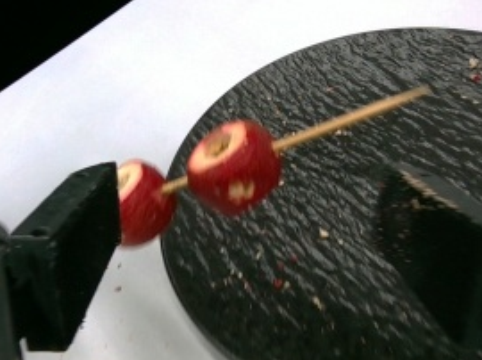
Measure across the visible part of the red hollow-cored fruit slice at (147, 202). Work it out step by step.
Actual size ≈ 2.5 cm
Opposite edges: (145, 162), (149, 238)
Apparent size = √((149 - 145)² + (238 - 162)²) = 76 px
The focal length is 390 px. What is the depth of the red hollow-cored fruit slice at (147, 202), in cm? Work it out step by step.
Depth = focal length × actual size / apparent size = 390 × 2.5 / 76 = 12.8 cm
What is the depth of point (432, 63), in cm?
21.2
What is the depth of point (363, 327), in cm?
14.3
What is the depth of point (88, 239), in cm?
7.8
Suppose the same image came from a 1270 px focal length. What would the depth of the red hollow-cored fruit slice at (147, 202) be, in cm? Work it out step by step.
Depth = focal length × actual size / apparent size = 1270 × 2.5 / 76 = 41.8 cm
